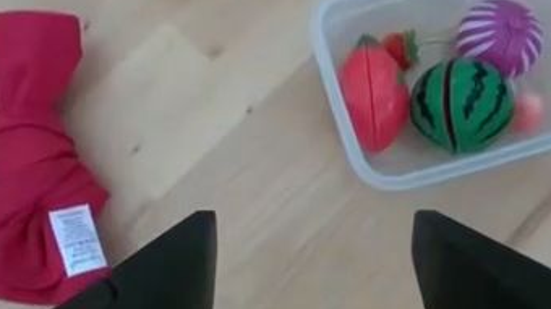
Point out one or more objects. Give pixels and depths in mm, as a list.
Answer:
- purple ball [498, 33]: 337 mm
- green striped ball [461, 105]: 313 mm

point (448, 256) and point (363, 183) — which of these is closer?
point (448, 256)

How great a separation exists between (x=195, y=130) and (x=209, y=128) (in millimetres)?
11

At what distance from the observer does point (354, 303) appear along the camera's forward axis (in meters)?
0.357

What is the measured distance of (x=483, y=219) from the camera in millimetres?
363

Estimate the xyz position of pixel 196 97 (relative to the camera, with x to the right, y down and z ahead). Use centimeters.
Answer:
(-5.7, -4.1, 37.9)

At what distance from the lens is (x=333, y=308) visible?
0.356 meters

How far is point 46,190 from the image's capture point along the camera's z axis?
32.4 cm

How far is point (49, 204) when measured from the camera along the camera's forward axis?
32.7 cm

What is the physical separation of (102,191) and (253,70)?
136 millimetres

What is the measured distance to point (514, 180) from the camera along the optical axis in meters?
0.367

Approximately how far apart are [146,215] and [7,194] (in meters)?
0.090

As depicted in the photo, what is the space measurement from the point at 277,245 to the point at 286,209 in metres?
0.025

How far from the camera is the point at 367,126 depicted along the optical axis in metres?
0.333

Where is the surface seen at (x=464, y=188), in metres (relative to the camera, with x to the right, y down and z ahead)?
(0.131, 0.024, 0.367)

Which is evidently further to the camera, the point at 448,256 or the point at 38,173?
the point at 38,173

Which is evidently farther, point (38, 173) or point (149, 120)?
point (149, 120)

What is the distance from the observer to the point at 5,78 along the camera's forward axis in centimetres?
33.5
